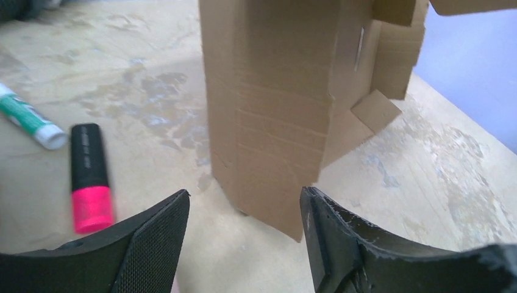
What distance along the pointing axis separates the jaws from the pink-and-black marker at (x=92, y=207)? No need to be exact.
About 2cm.
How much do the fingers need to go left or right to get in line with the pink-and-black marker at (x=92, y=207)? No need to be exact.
12cm to the left or so.
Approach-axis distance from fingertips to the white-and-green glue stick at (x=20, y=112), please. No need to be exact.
Looks like 9cm.
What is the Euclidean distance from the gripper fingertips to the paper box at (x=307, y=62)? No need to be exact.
The gap is 8cm.
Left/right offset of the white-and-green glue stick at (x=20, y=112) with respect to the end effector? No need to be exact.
Estimate: 20cm to the left.
